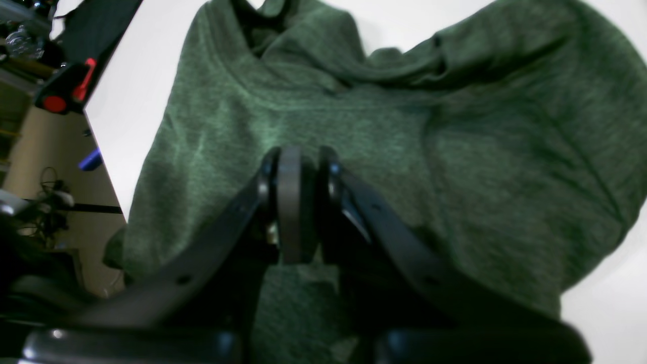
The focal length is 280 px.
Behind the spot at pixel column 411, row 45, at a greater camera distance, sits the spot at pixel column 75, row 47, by 23 cm.
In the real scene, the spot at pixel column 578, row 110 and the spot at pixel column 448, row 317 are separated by 12 cm, point to point.
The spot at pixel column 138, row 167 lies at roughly 27 cm from the camera.
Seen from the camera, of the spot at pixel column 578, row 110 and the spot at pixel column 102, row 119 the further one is the spot at pixel column 102, row 119.
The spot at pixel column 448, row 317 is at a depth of 5 cm.
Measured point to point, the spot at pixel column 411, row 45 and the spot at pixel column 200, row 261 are 16 cm apart.
